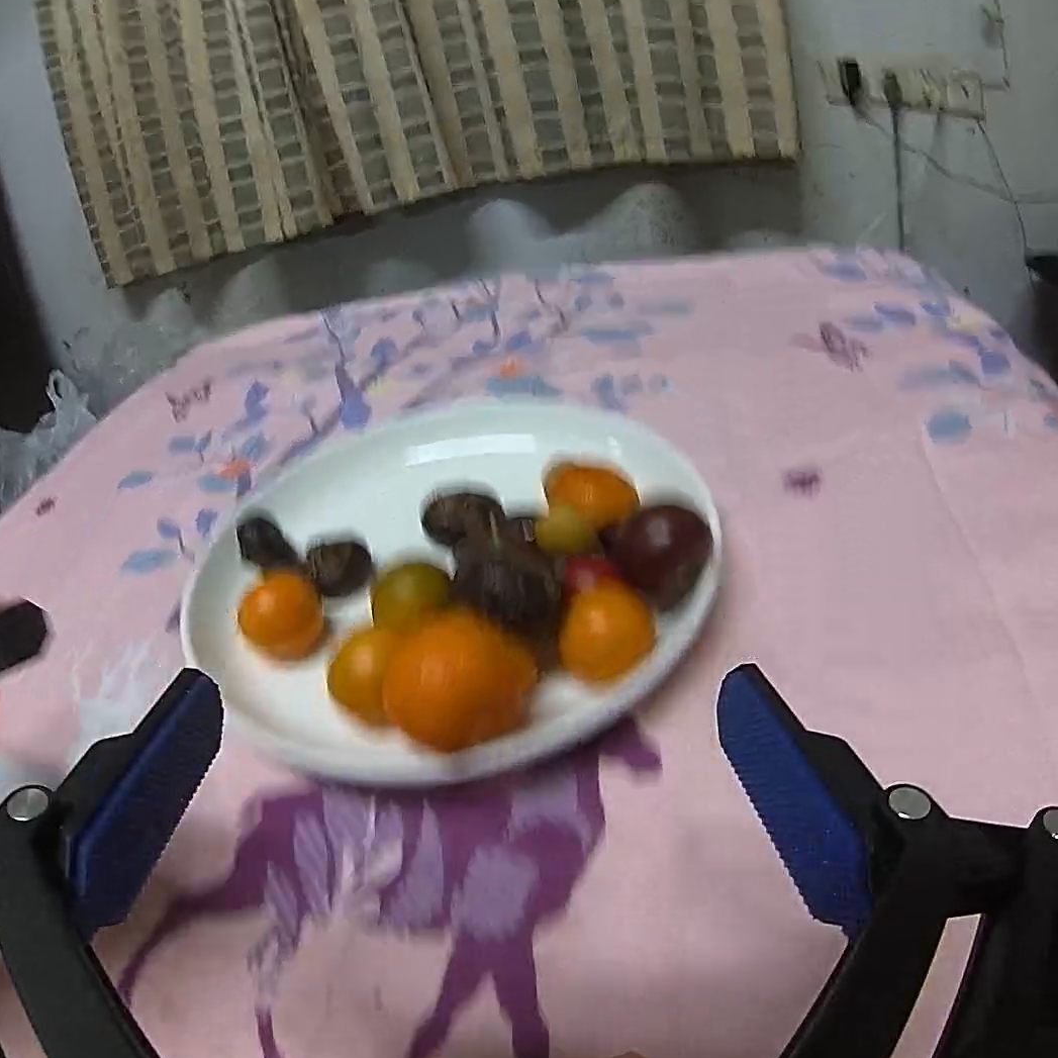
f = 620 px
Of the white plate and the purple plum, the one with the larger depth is the white plate.
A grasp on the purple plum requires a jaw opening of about 3.7 cm.
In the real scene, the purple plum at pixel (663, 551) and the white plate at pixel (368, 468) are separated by 21.3 cm, point to point.
